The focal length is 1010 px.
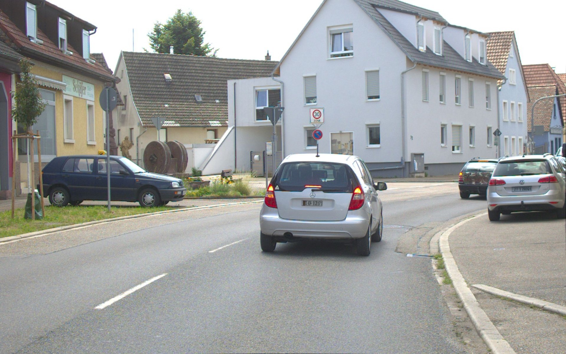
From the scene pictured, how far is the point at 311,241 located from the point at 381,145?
4220 cm

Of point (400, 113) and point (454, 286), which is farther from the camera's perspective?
point (400, 113)

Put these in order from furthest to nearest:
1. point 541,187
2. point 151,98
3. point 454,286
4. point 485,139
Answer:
point 151,98, point 485,139, point 541,187, point 454,286

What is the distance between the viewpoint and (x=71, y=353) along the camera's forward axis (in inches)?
309

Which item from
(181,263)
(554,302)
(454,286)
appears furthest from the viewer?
(181,263)

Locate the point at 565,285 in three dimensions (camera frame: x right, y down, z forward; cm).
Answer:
(320, 125, 1137)

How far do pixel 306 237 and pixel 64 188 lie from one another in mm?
13468

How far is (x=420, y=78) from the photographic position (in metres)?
56.6

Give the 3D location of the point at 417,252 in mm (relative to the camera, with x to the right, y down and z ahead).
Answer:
(2282, 1313, 16867)

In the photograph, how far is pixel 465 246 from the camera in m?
17.2

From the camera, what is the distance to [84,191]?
89.9 feet

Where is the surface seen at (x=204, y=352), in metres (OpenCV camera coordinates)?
(-0.61, 1.40, 7.98)

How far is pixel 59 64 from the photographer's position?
3689 cm

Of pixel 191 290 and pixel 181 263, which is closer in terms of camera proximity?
pixel 191 290

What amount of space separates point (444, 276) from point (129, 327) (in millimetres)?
5706

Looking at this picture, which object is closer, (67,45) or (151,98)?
(67,45)

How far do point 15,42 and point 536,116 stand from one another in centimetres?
5244

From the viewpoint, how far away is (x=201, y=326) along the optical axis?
936 centimetres

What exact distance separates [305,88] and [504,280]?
48.8 m

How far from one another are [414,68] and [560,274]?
44.4m

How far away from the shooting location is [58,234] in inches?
738

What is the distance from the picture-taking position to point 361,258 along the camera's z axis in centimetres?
1551

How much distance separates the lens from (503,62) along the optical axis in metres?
71.8
